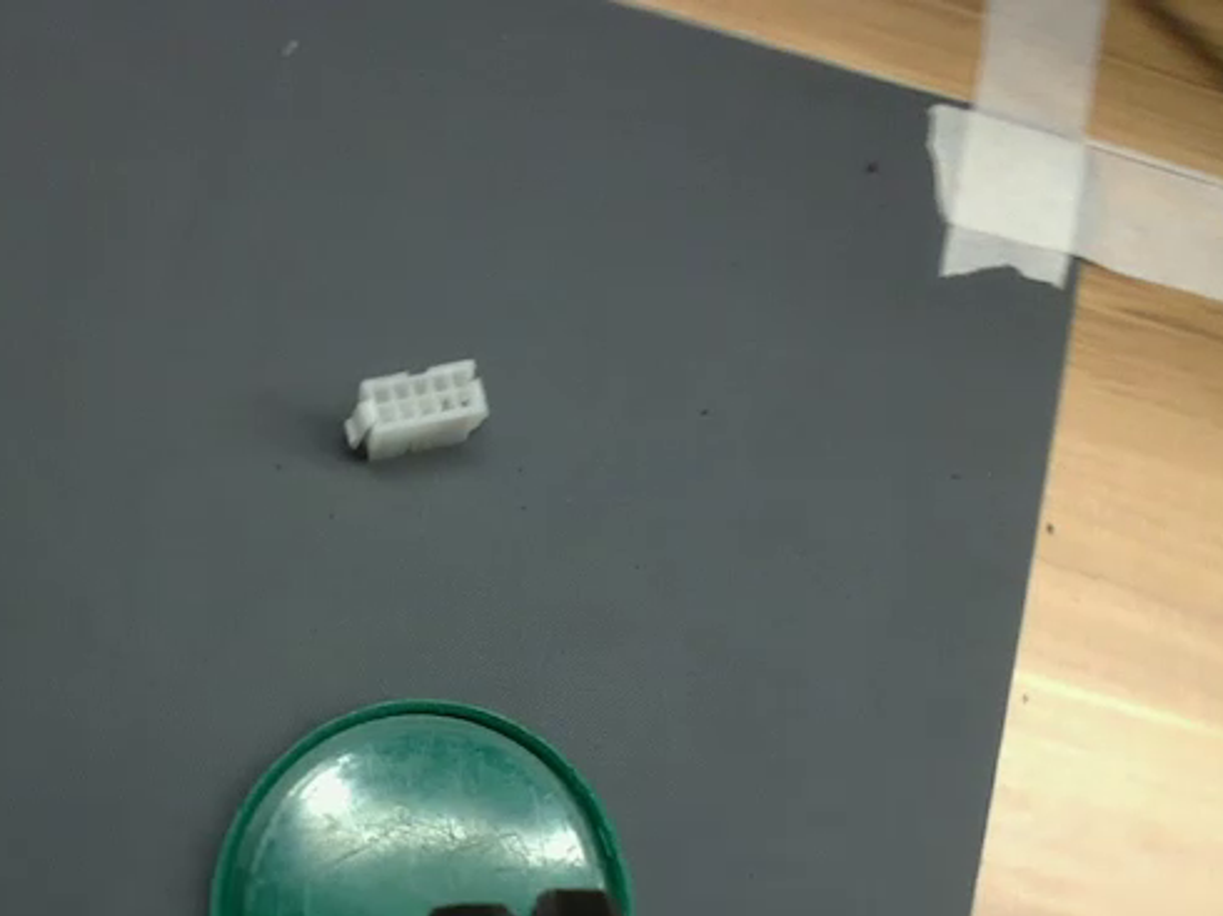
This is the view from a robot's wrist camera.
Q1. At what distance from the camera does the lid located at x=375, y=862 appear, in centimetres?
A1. roughly 31.1 centimetres

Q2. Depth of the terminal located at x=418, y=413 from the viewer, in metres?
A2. roughly 0.312 metres

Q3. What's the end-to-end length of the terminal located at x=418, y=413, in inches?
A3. roughly 1.2 inches

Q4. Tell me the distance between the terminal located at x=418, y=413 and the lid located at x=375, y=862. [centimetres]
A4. roughly 9.3 centimetres

